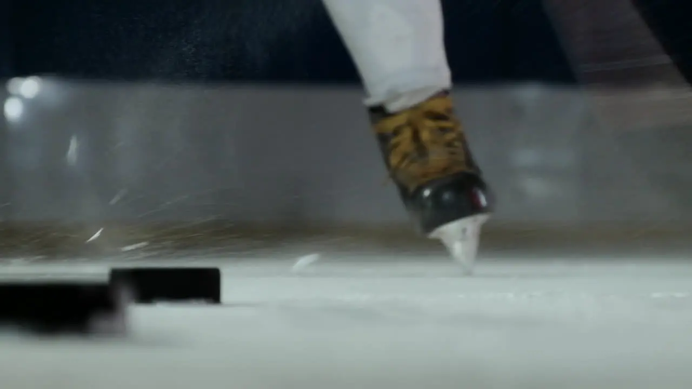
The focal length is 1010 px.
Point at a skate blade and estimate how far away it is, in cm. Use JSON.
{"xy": [461, 239], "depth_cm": 101.1}
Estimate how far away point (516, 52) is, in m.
1.183
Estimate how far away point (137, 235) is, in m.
1.136
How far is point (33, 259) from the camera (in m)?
1.101
